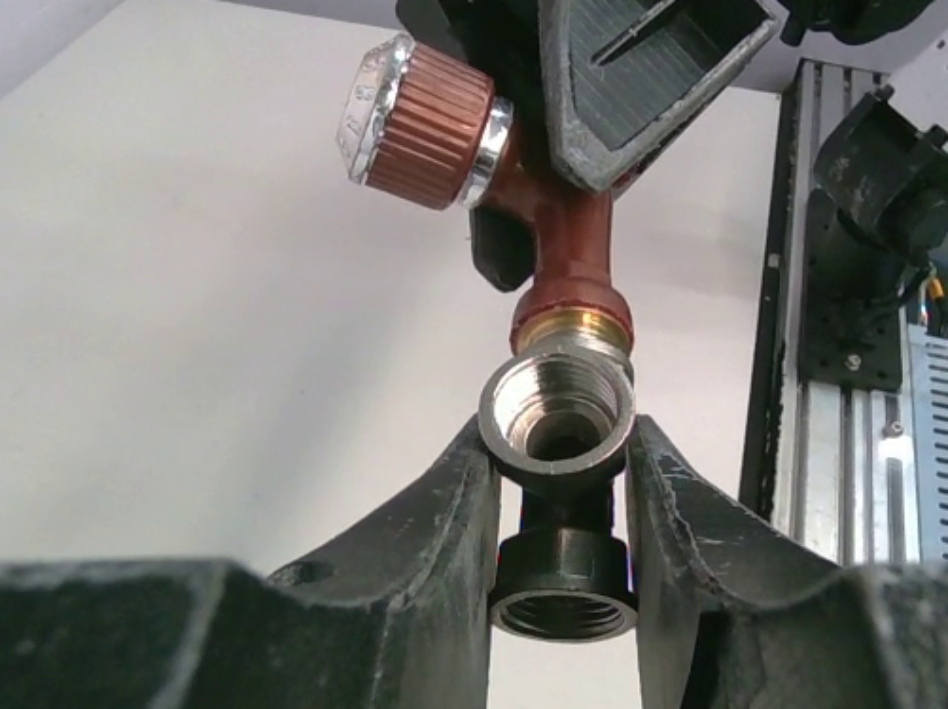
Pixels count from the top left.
how much further does the gripper need to advance to be level with the knob
Tell me briefly.
=> The knob: 2.5 inches.
Sideways, where's the knob compared to the fingertips? Tell me briefly.
=> Best guess: 1.2 inches left.
